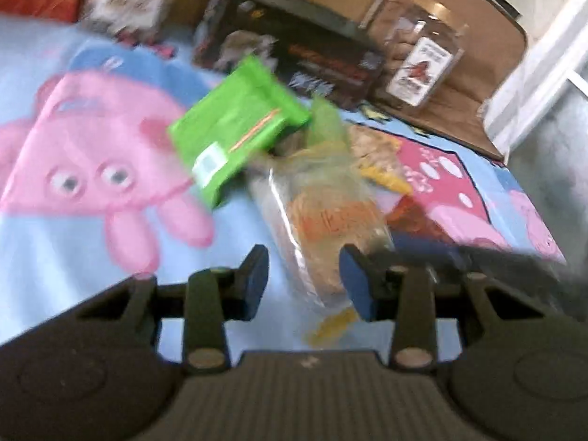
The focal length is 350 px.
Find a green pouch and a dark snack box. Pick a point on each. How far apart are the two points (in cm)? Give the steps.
Green pouch: pixel (242, 118), depth: about 20.4 cm
Dark snack box: pixel (315, 50), depth: about 34.2 cm
Gap in the image plane: about 10.2 cm
Depth gap = 34.2 - 20.4 = 13.8 cm
Total distance = sqrt(gap in the image plane^2 + depth gap^2) = sqrt(10.2^2 + 13.8^2) = 17.2 cm
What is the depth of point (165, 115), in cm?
23.9
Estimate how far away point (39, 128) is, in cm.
16.9
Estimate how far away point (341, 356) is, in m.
0.061
